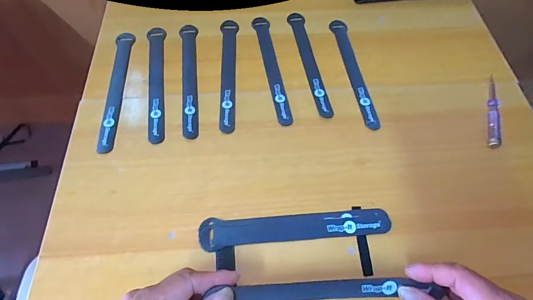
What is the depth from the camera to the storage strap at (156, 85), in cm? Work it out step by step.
Opposite edges: (156, 27), (156, 144)
Actual size across the line of sight ≈ 15.9 cm
Size in pixels = 144 - 27 = 117 px
Focal length ≈ 310 px
Depth = focal length * actual size / size in pixels = 310 * 15.9 / 117 = 42.1 cm
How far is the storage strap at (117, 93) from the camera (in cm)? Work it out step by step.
Opposite edges: (126, 32), (101, 154)
Actual size across the line of sight ≈ 16.7 cm
Size in pixels = sqrt((126 - 101)^2 + (154 - 32)^2) = 125 px
Depth = focal length * actual size / size in pixels = 310 * 16.7 / 125 = 41.4 cm
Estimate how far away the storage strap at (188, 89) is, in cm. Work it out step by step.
Opposite edges: (188, 25), (189, 139)
Actual size across the line of sight ≈ 15.6 cm
Size in pixels = sqrt((189 - 188)^2 + (139 - 25)^2) = 114 px
Depth = focal length * actual size / size in pixels = 310 * 15.6 / 114 = 42.4 cm
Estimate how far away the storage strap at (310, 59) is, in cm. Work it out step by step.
Opposite edges: (293, 13), (328, 118)
Actual size across the line of sight ≈ 15.8 cm
Size in pixels = sqrt((328 - 293)^2 + (118 - 13)^2) = 111 px
Depth = focal length * actual size / size in pixels = 310 * 15.8 / 111 = 44.1 cm
